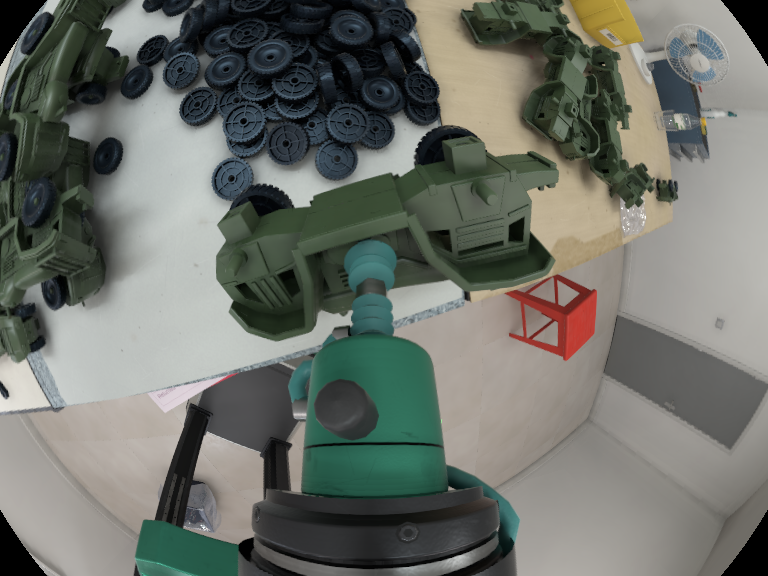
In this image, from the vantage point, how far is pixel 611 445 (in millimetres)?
2034

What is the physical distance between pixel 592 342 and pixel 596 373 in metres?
0.648

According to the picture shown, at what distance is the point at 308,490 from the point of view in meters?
0.048

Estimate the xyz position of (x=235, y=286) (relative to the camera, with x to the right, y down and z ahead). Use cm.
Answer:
(-8.2, -0.1, 13.2)

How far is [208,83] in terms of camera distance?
0.167 meters

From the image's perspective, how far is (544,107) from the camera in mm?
262

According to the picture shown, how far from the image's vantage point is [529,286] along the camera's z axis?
4.800ft

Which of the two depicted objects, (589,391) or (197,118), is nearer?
(197,118)

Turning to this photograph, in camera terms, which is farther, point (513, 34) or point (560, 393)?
point (560, 393)

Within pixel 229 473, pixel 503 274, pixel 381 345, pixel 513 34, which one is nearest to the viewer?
pixel 381 345

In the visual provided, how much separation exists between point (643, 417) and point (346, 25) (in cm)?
375.0

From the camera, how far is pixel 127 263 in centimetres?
19.2

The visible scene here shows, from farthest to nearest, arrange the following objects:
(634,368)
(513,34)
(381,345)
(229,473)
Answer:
(634,368), (229,473), (513,34), (381,345)

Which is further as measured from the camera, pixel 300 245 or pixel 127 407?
pixel 127 407

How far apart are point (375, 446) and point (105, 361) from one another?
0.388 m

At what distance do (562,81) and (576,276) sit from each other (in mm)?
1854

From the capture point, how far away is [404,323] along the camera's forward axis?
1.028ft

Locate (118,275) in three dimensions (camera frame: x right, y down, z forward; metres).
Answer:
(-0.292, -0.014, 0.190)

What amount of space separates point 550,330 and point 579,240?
5.167ft

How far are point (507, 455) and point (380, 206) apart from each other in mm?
2744

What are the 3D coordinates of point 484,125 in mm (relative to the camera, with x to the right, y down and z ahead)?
(128, -206, 280)

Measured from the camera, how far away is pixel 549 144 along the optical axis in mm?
319

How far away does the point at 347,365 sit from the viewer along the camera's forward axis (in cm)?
6.6
